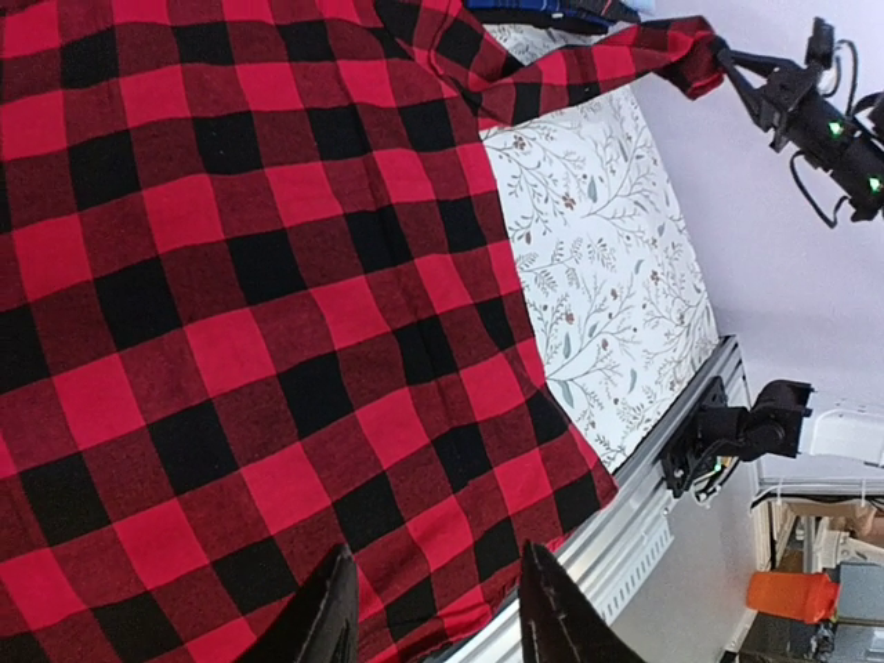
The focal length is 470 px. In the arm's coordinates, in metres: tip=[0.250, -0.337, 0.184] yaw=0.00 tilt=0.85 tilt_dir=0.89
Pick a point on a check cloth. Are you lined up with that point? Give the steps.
Check cloth: at (271, 362)
Spot straight below the gripper: (251, 467)
Gap right in the picture: about 0.010 m
Gap up in the picture: about 0.058 m
Picture right, in the arm's axes = (cos(yaw), sin(yaw)) = (cos(0.00), sin(0.00)) = (1.000, 0.000)
Picture up, in the arm's axes = (-sin(yaw), cos(yaw)) = (0.000, 1.000)
Move = gap right * picture right + gap up * picture up = 0.010 * (1.000, 0.000) + 0.058 * (0.000, 1.000) = (0.010, 0.058) m
New position = tip + move = (0.250, -0.337) + (0.010, 0.058) = (0.260, -0.279) m
Distance to move = sqrt(0.010^2 + 0.058^2) = 0.059 m
Lined up (within 0.02 m)? 0.059 >= 0.02, so no
